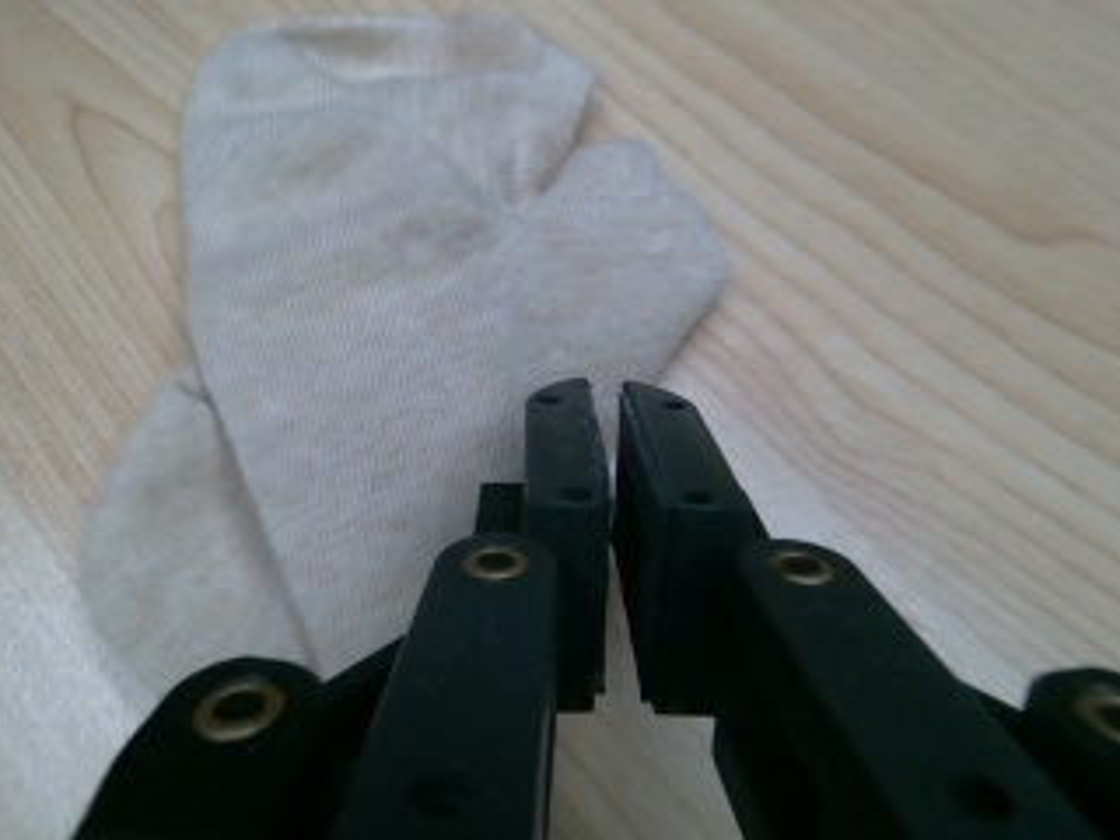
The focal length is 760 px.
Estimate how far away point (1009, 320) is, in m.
0.138
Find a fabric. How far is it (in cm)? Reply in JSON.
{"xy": [442, 260], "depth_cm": 11.7}
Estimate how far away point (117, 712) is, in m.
0.102
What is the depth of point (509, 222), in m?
0.128
